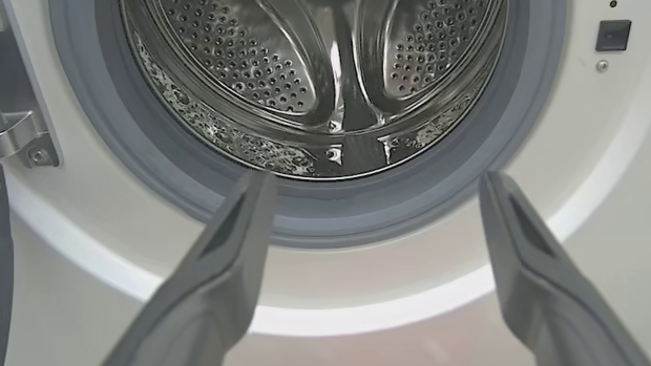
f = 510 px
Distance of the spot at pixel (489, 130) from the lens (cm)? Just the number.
33.0

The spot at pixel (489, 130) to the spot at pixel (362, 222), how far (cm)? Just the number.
11.0

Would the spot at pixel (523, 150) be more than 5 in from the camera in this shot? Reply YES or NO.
YES

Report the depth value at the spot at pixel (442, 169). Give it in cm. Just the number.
36.0

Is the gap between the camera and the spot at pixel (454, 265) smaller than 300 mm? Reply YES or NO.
NO

